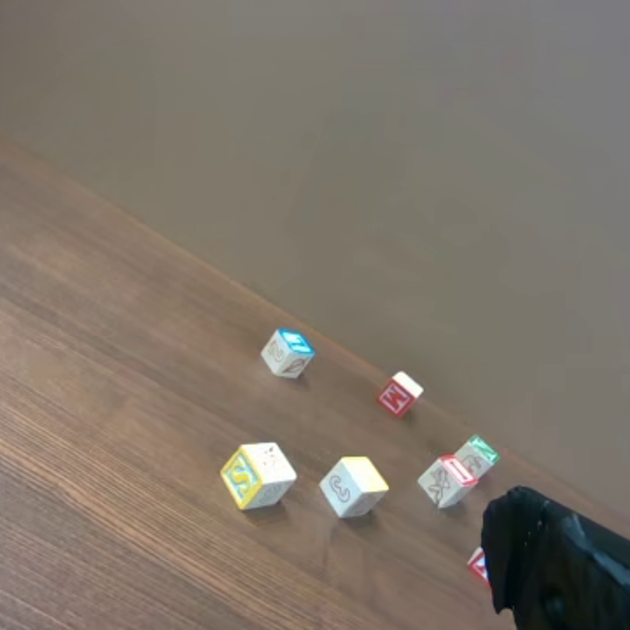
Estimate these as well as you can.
How far must the end effector move forward until its tips are level with the small wooden cube located at column 258, row 473? Answer: 19.3 centimeters.
How big is the sideways gap from the hand to the small wooden cube located at column 258, row 473, and which way? Answer: 1.6 centimeters to the right.
